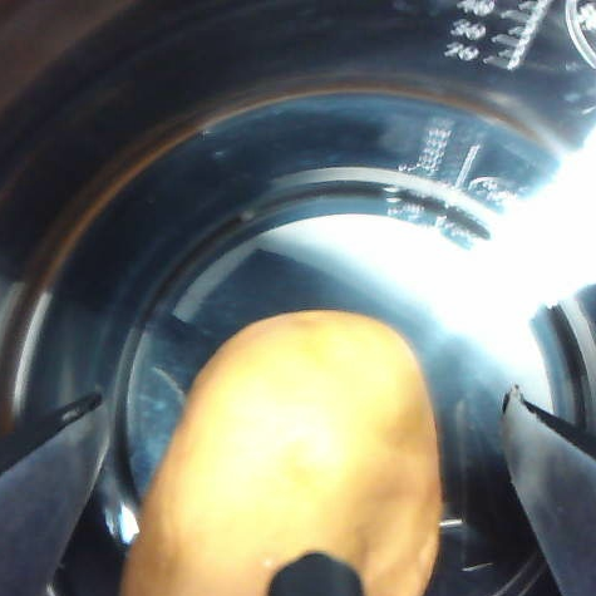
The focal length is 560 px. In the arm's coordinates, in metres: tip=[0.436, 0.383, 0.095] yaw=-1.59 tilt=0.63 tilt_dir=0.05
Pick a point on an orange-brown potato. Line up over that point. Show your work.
Orange-brown potato: pixel (296, 464)
Going straight down, the gripper lands at: (305, 408)
Offset right in the image ≈ 0.000 m
Offset up in the image ≈ -0.012 m
Image right, in the arm's axes = (cos(yaw), sin(yaw)) = (cos(-1.59), sin(-1.59)) = (-0.019, -1.000)
Image up, in the arm's axes = (-sin(yaw), cos(yaw)) = (1.000, -0.019)
Move = offset right × image right + offset up × image up = 0.000 × (-0.019, -1.000) + (-0.012) × (1.000, -0.019) = (-0.012, 0.000) m
Target = tip + move = (0.436, 0.383) + (-0.012, 0.000) = (0.424, 0.383) m
Length of the move = √((-0.012)² + 0.000²) = 0.012 m
Lined up already (within 0.02 m)? 0.012 < 0.02, so yes
